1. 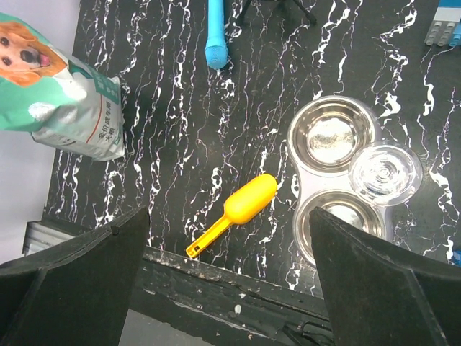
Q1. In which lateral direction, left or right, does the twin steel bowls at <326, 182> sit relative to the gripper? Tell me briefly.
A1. It's right for the twin steel bowls at <326, 182>.

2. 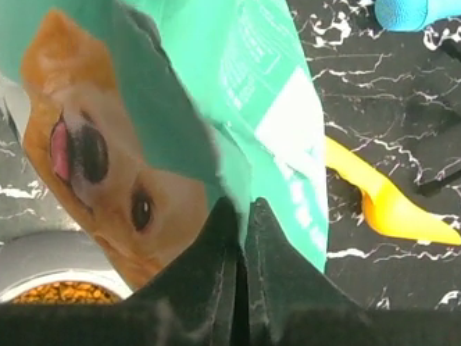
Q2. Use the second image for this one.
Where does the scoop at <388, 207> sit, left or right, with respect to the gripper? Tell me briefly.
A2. Going by the photo, right.

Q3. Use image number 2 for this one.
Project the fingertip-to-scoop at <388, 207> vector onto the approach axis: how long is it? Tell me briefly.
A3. The scoop at <388, 207>: 19.9cm.

